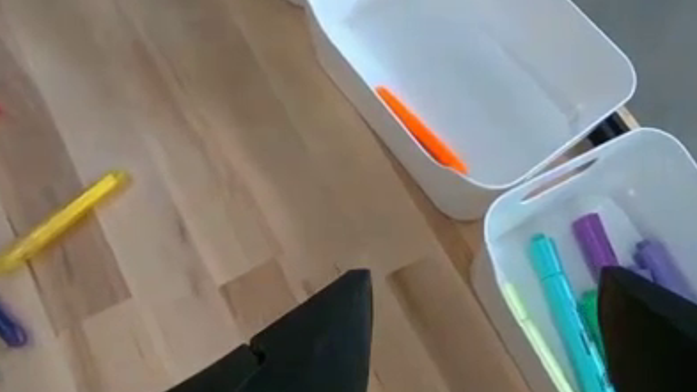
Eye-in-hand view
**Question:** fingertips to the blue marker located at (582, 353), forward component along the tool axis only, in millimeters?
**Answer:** 192 millimeters.

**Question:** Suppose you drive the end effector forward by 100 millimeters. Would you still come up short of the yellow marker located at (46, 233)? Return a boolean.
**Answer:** True

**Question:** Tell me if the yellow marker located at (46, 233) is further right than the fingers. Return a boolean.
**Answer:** False

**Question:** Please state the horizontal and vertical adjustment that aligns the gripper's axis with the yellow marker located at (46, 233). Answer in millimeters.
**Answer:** 239 millimeters left, then 83 millimeters down.

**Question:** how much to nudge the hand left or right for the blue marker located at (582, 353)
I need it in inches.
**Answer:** 3.0 inches right.

